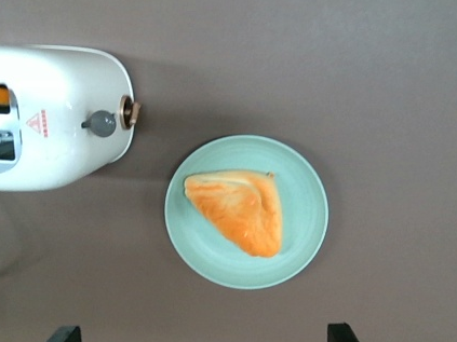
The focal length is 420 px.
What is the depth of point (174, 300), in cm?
57.4
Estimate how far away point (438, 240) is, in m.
0.52
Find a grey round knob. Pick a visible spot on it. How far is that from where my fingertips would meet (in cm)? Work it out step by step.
Where the fingertips would meet: at (208, 322), depth ≈ 15.5 cm
Grey round knob: at (102, 124), depth ≈ 36.8 cm
Ahead = object depth - fingertip depth = 36.8 - 15.5 = 21.3 cm
Right of the fingertips ≈ -10.8 cm
Down from the fingertips ≈ -10.3 cm
Distance = √(ahead² + right² + down²) = √(21.3² + (-10.8)² + (-10.3)²) = 26.0 cm
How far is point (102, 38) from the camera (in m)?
0.49
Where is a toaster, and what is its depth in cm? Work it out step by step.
Pixel: (15, 119)
Edges: (10, 190), (12, 47)
Span in the image = √((12 - 10)² + (190 - 47)²) = 143 px
Actual span ≈ 12.6 cm
Distance = focal length × actual span / span in the image = 420 × 12.6 / 143 = 37.0 cm
